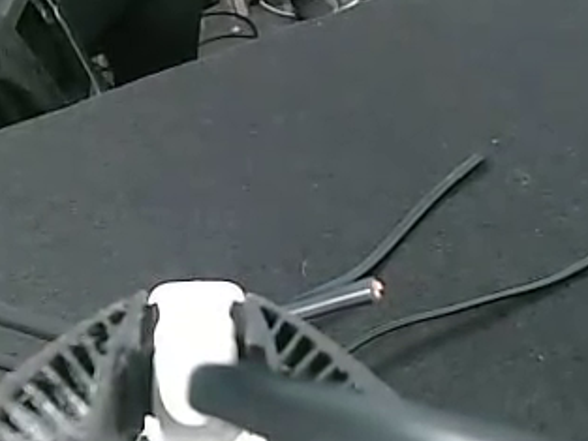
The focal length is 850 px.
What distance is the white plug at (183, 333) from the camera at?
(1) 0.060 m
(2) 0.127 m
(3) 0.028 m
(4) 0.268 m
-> 2
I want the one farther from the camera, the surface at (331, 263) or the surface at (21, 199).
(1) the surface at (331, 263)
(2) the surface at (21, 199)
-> 2
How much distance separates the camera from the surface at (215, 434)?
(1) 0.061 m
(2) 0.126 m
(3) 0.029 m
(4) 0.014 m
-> 2
